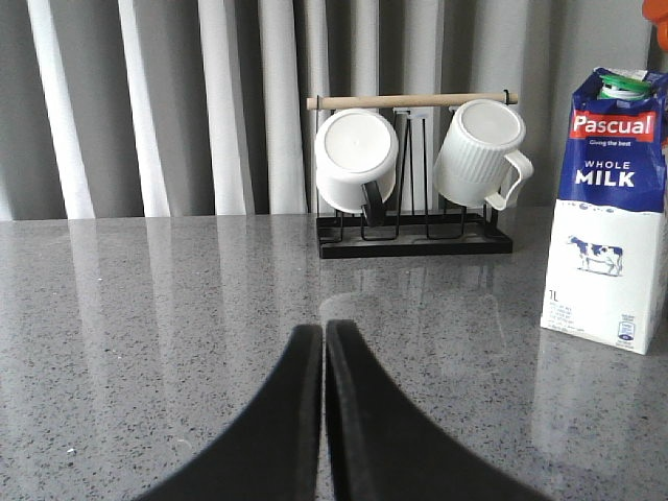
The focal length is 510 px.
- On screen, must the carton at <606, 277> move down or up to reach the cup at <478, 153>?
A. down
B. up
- B.
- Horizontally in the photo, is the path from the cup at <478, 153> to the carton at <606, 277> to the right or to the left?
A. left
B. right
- B.
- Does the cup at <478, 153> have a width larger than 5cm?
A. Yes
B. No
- A.
